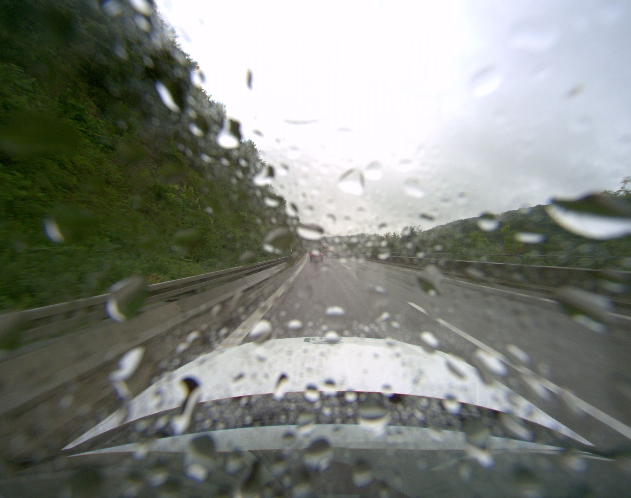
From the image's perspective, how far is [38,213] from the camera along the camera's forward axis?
230 inches

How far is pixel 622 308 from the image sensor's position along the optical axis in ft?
18.8

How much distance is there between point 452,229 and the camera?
32.2 meters

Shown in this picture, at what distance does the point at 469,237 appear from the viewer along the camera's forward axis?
101 feet

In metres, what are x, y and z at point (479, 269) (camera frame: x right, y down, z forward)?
(8.10, 1.10, 12.00)

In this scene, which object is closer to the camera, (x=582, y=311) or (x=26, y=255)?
(x=26, y=255)

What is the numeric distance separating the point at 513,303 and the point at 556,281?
331cm

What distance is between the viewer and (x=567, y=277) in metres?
7.76

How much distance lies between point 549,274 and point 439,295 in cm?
436

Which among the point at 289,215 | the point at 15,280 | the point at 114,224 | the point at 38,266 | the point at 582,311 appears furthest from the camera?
the point at 289,215

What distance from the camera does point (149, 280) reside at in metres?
5.79

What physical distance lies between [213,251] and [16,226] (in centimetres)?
826

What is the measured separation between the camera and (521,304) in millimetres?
6496

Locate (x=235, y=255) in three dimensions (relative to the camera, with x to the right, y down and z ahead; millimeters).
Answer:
(-5315, 499, 14791)

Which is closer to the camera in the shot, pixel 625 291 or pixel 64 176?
pixel 625 291

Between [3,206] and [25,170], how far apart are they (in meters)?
1.09

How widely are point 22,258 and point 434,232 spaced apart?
41.3m

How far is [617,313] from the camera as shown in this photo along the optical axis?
535 cm

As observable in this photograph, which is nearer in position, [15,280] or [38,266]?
[15,280]

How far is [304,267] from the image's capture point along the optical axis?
19.8 metres

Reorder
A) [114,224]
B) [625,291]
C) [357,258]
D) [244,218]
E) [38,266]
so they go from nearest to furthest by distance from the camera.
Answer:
[38,266] < [625,291] < [114,224] < [244,218] < [357,258]

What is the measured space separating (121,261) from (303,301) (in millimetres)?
4777

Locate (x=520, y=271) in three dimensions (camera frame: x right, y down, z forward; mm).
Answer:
(8202, 952, 9645)
